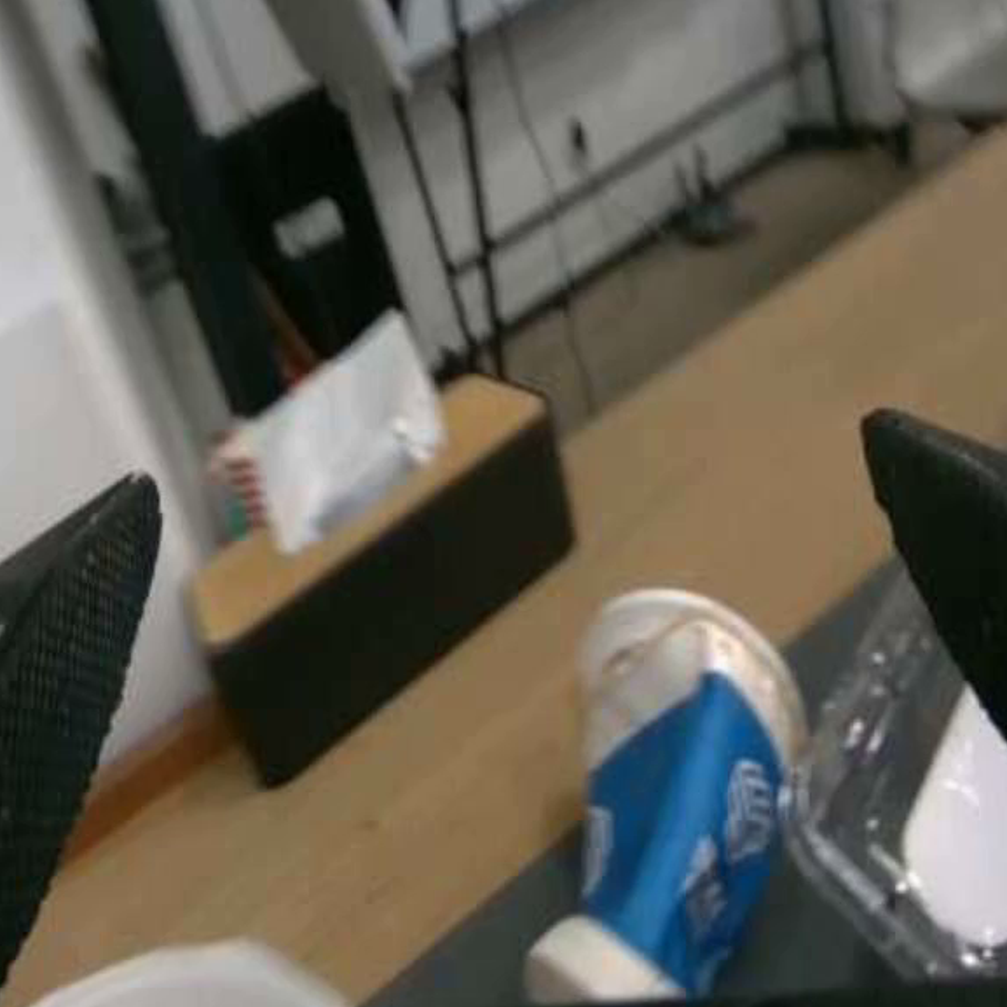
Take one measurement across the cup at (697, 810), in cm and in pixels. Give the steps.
Actual span ≈ 7.4 cm
Endpoints: (585, 791), (782, 825)
Span in pixels = √((782 - 585)² + (825 - 791)²) = 200 px
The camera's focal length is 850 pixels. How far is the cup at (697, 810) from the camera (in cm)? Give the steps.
Depth = focal length · actual span / span in pixels = 850 · 7.4 / 200 = 31.4 cm
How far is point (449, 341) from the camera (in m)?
2.738
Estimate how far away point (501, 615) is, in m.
0.525
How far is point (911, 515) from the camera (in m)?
0.110
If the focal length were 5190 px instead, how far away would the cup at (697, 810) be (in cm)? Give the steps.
Depth = focal length · actual span / span in pixels = 5190 · 7.4 / 200 = 192.0 cm
